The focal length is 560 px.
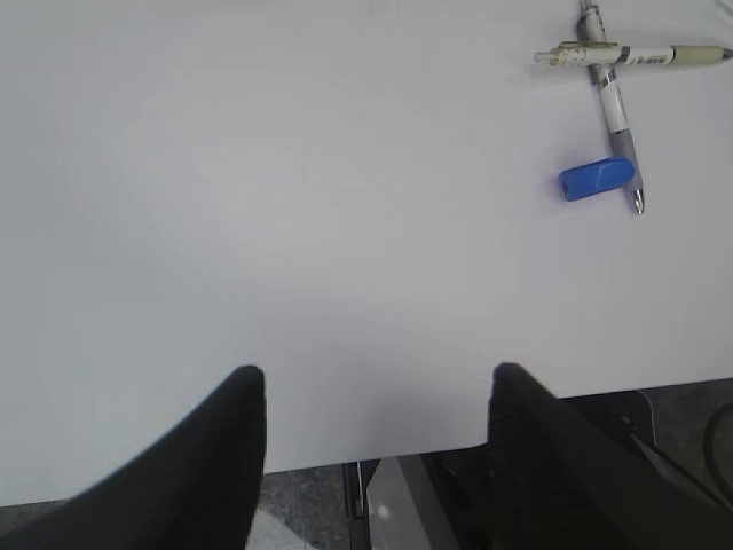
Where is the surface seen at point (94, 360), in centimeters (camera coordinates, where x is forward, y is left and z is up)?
(35.0, 16.8, -6.4)

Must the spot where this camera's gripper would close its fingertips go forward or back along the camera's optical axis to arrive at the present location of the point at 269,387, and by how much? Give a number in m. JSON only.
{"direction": "forward", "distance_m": 0.236}

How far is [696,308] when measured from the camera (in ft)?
1.245

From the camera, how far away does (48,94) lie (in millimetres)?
351

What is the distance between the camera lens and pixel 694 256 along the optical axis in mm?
380

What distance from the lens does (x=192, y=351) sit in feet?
1.161

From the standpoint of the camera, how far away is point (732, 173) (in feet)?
1.256

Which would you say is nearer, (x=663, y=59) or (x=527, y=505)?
(x=527, y=505)

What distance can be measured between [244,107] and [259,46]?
0.040 metres

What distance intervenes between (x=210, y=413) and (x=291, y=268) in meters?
0.266

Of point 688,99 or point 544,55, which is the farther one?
point 688,99

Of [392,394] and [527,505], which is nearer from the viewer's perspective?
[527,505]

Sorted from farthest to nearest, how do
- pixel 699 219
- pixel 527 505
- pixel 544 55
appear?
pixel 699 219 → pixel 544 55 → pixel 527 505

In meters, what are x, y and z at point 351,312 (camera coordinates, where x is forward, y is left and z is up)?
(0.362, 0.010, -0.036)

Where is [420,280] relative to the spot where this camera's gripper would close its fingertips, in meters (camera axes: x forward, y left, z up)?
(0.245, -0.033, 0.016)

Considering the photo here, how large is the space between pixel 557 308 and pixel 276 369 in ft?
0.613

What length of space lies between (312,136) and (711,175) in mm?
268

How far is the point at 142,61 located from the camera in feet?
1.165

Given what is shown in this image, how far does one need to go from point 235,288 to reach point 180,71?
0.460 feet

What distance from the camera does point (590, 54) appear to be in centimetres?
35.5

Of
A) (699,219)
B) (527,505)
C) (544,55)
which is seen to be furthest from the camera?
(699,219)

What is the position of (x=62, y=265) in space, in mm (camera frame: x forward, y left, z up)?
(349, 187, -5)

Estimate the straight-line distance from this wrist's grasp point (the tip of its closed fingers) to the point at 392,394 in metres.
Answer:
0.249

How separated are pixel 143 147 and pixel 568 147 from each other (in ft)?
0.897

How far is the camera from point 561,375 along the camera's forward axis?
372 millimetres

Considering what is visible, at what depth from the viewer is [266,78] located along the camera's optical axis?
360mm

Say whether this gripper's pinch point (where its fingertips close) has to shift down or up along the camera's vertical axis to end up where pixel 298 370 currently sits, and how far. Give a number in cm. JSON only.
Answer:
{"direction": "down", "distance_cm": 4.1}
